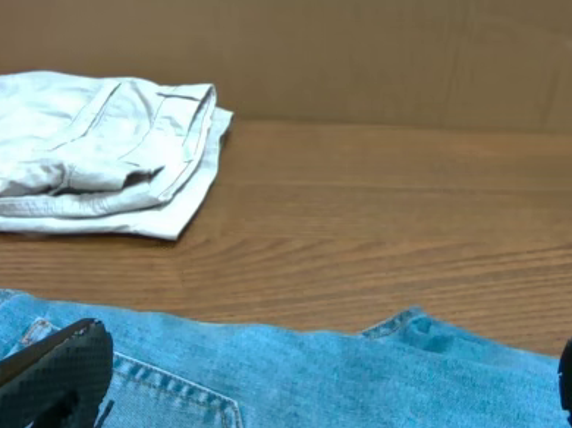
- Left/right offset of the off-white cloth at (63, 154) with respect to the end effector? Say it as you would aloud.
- Twenty-four centimetres to the left
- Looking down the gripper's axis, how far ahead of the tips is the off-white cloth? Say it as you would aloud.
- Thirty-one centimetres
